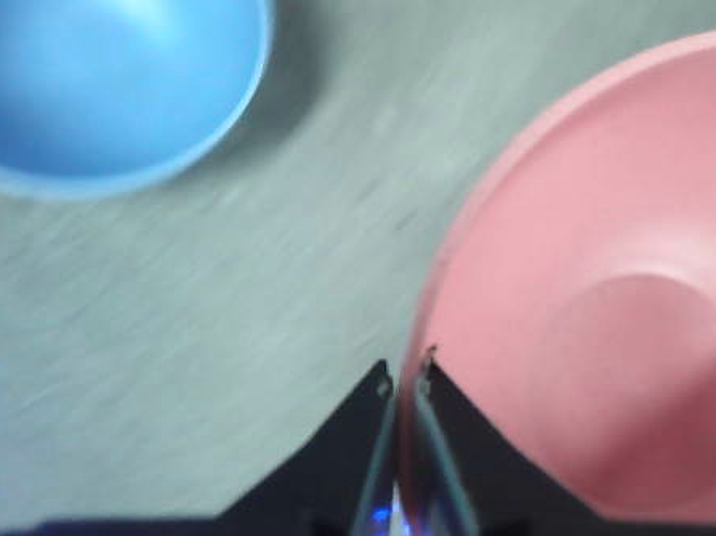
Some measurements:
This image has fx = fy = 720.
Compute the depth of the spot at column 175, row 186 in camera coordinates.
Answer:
34.6 centimetres
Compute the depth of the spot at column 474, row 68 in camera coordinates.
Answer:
38.3 centimetres
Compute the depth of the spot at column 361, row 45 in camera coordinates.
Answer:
37.2 centimetres
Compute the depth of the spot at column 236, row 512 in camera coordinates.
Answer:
8.1 centimetres
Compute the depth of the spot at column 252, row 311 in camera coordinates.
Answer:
34.8 centimetres
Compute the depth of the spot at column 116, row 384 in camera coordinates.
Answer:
33.3 centimetres
